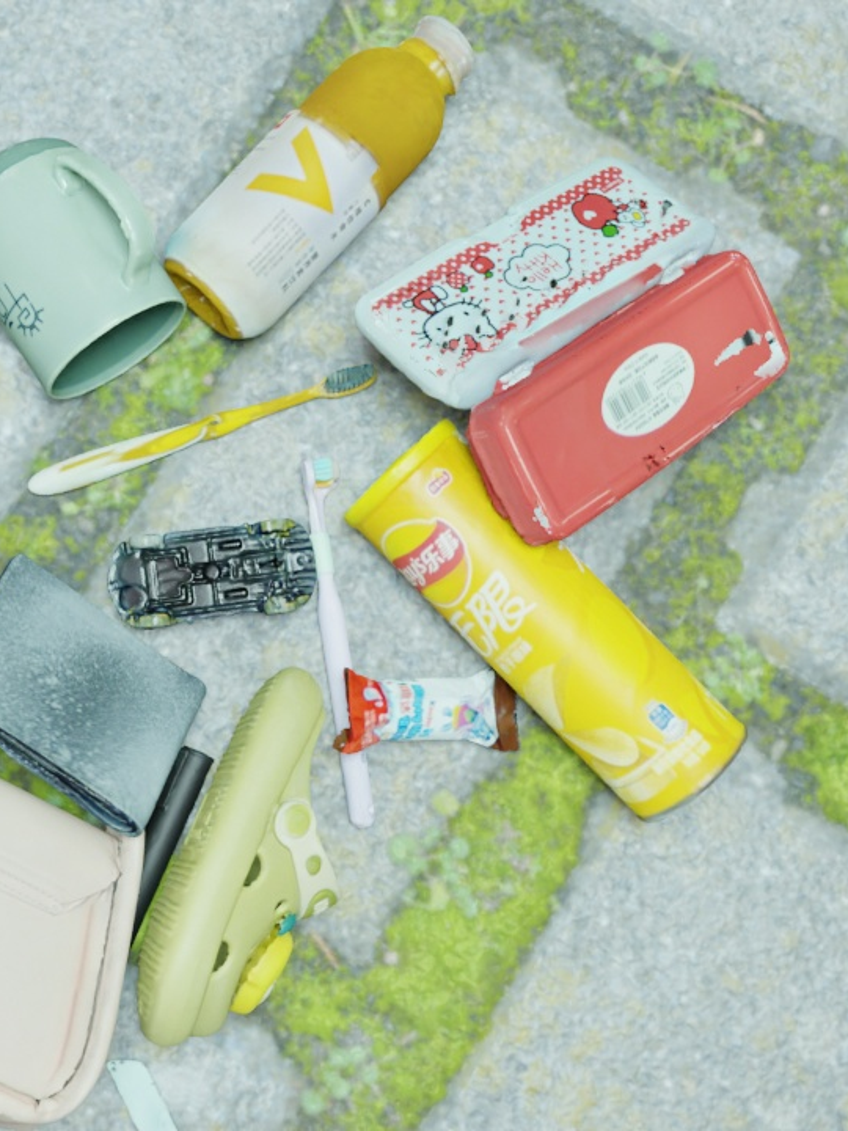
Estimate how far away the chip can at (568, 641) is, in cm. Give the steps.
Edge pixels: (392, 463), (708, 784)
True size across the view ≈ 22.2 cm
Apparent size = √((708 - 392)² + (784 - 463)²) = 450 px
Focal length ≈ 1440 px
Depth = focal length × true size / apparent size = 1440 × 22.2 / 450 = 71.0 cm
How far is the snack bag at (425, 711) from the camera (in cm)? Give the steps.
Edge pixels: (334, 740), (519, 740)
True size across the view ≈ 9.2 cm
Apparent size = 519 - 334 = 185 px
Depth = focal length × true size / apparent size = 1440 × 9.2 / 185 = 71.6 cm
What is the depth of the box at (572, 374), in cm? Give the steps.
Edge pixels: (481, 473), (753, 267)
True size across the view ≈ 16.8 cm
Apparent size = √((753 - 481)² + (473 - 267)²) = 341 px
Depth = focal length × true size / apparent size = 1440 × 16.8 / 341 = 70.9 cm
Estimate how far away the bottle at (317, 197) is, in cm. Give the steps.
Edge pixels: (457, 28), (191, 311)
True size across the view ≈ 19.7 cm
Apparent size = √((457 - 191)² + (311 - 28)²) = 388 px
Depth = focal length × true size / apparent size = 1440 × 19.7 / 388 = 73.1 cm
